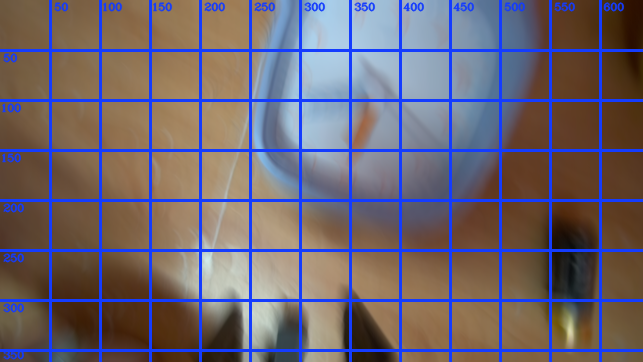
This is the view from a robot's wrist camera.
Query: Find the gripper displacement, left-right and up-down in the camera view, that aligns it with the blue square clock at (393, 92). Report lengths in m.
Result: Depth aside, aligning with the blue square clock at (393, 92) needs a move of 0.039 m to the right and 0.073 m up.
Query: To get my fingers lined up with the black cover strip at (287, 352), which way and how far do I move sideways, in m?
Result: Laterally, the black cover strip at (287, 352) lies away from the gripper tips by 0.004 m to the left.
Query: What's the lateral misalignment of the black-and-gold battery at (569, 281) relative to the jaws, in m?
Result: To line the gripper up with the black-and-gold battery at (569, 281), it needs to move 0.131 m to the right.
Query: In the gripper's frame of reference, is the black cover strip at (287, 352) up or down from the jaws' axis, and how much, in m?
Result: In the gripper frame, the vertical correction needed to align with the black cover strip at (287, 352) is 0.058 m down.
